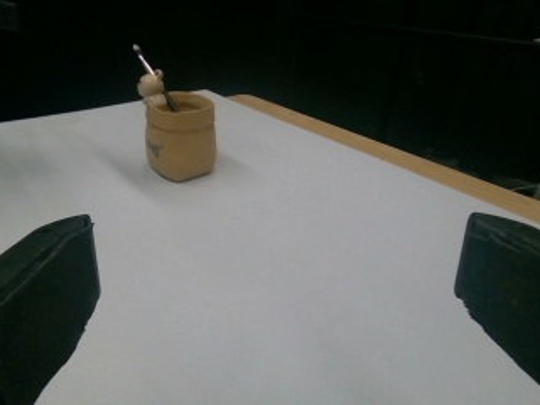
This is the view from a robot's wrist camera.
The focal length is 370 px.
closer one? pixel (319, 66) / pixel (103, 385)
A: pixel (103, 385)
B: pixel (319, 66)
A
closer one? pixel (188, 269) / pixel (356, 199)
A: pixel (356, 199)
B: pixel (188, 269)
B
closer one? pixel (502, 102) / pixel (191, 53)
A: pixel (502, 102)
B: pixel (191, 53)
B
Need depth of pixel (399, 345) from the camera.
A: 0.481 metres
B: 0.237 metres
B
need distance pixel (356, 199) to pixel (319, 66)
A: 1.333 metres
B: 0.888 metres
A
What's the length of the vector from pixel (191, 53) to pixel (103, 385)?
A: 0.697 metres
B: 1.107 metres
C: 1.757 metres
B
